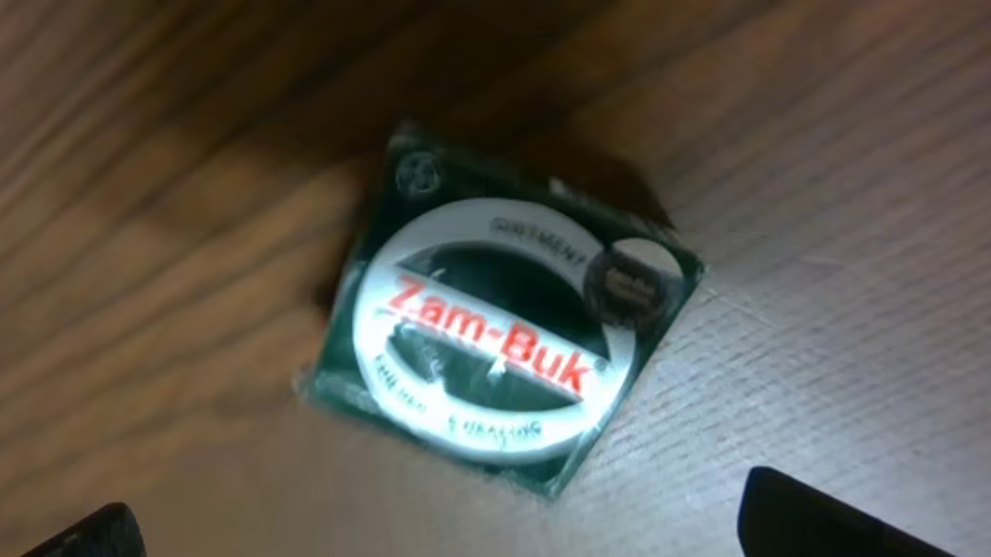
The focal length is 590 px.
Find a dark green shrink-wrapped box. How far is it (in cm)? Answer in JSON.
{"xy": [518, 287], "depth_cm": 11.2}
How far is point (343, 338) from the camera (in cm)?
12.1
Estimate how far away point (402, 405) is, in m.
0.123
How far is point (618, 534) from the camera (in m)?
0.160
